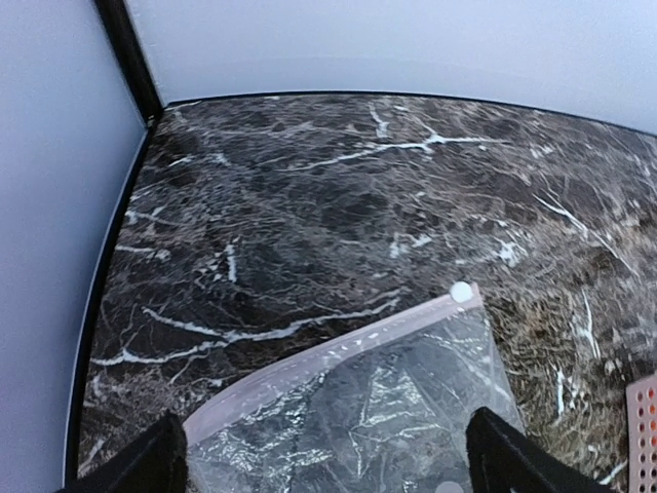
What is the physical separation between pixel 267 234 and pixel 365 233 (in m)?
0.092

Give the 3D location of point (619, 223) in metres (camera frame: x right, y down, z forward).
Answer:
(0.377, -0.031, 0.331)

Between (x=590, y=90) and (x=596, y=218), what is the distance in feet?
0.852

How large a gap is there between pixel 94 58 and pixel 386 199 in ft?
1.263

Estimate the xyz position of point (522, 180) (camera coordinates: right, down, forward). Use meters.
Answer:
(0.236, -0.079, 0.360)

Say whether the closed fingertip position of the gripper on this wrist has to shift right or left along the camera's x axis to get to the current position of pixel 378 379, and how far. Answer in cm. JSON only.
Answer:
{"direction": "right", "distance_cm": 4.3}

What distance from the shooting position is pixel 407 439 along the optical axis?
0.234 meters

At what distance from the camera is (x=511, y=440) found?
0.221ft

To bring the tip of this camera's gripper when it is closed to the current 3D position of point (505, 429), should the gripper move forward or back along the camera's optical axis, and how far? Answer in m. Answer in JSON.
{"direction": "back", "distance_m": 0.020}

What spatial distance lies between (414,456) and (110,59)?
545mm

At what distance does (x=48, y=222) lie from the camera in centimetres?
27.1

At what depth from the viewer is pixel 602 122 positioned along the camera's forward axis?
1.442 ft

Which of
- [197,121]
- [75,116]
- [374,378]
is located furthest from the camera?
[197,121]

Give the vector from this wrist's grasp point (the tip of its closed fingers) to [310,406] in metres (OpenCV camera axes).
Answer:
(-0.009, 0.066, 0.157)

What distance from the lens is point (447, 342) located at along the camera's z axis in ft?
0.891

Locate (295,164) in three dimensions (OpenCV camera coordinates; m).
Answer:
(-0.026, -0.089, 0.371)

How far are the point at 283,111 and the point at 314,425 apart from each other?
13.96 inches

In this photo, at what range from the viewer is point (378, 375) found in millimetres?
260

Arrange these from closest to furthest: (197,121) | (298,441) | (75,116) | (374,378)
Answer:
(298,441), (374,378), (75,116), (197,121)

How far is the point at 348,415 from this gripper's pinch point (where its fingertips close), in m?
0.170

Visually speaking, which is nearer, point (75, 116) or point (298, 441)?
point (298, 441)

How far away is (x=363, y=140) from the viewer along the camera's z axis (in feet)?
1.276

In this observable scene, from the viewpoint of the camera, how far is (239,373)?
26.3 centimetres

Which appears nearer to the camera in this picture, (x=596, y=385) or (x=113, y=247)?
(x=596, y=385)

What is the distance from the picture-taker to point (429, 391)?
0.252 metres

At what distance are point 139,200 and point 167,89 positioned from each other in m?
0.209
